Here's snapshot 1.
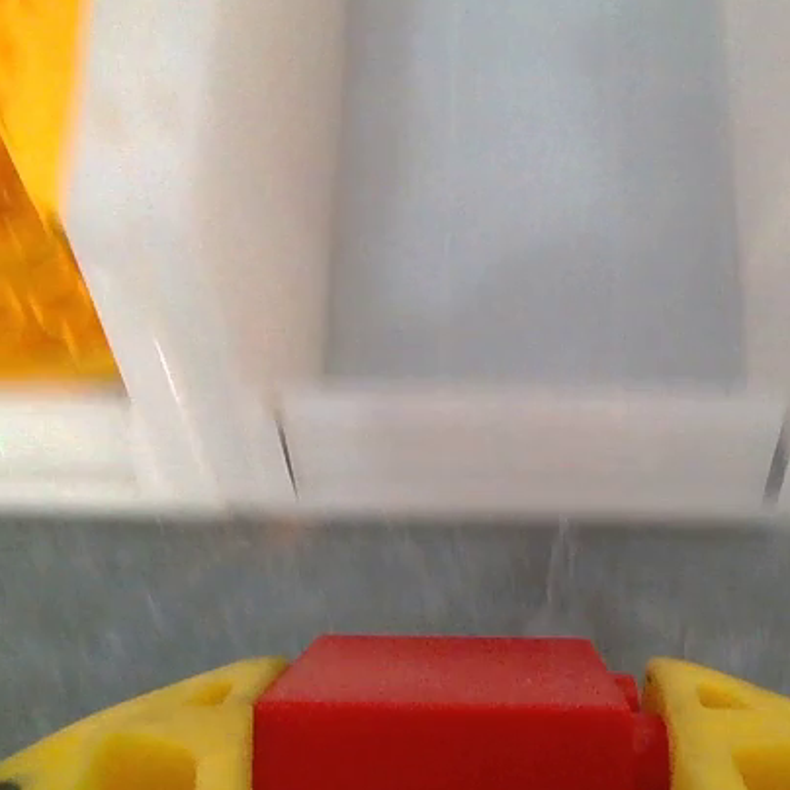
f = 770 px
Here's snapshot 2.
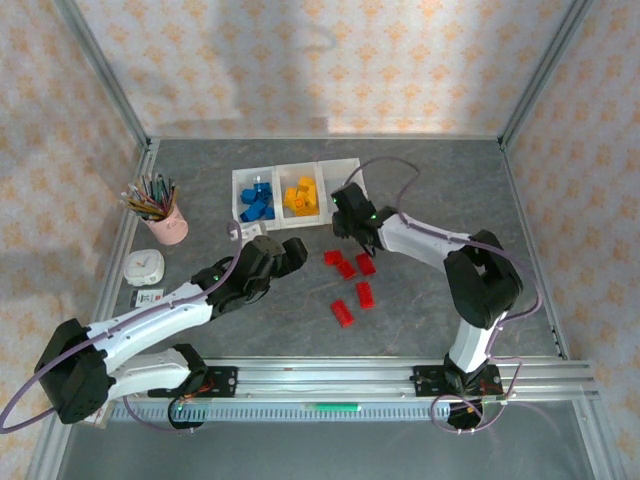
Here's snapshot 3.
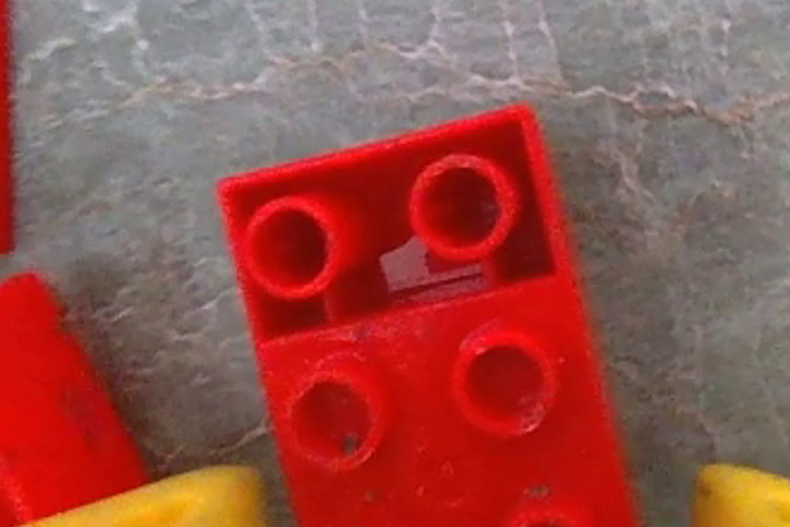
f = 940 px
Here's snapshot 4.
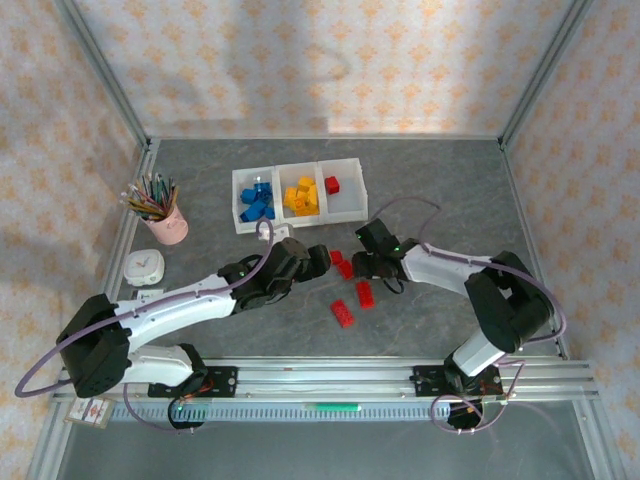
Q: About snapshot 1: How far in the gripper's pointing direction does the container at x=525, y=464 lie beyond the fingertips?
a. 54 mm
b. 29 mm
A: a
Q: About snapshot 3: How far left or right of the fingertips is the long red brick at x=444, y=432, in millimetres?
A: 3 mm left
